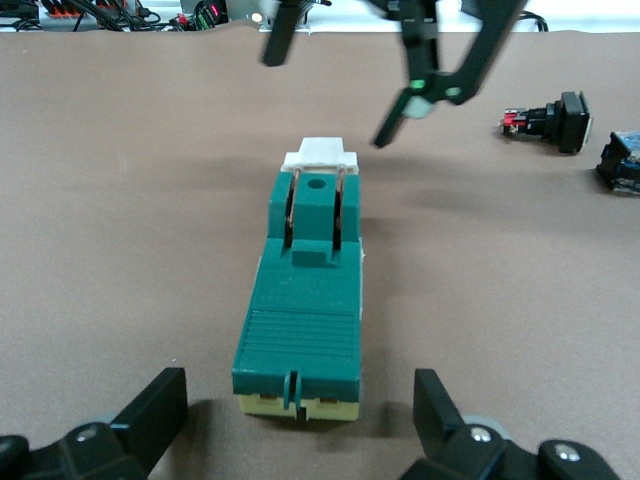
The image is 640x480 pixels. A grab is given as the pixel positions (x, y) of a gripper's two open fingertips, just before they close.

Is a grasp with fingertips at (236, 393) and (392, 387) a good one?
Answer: No

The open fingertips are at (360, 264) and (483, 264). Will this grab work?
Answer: No

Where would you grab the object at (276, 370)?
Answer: [[246, 261], [382, 268]]

